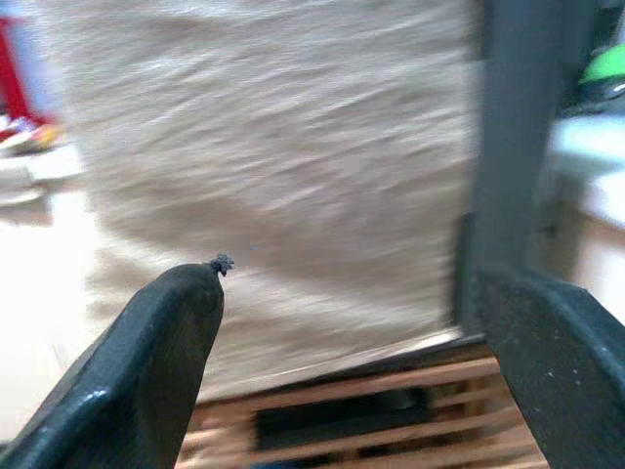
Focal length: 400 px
From the camera's viewpoint, the farther of the spot at pixel 601,312 and the spot at pixel 206,163 is the spot at pixel 206,163.
Measured from the camera, the farther of the spot at pixel 467,272 and the spot at pixel 479,19 is the spot at pixel 467,272.
The distance between the lens and the spot at pixel 346,282 is 13.4 inches.
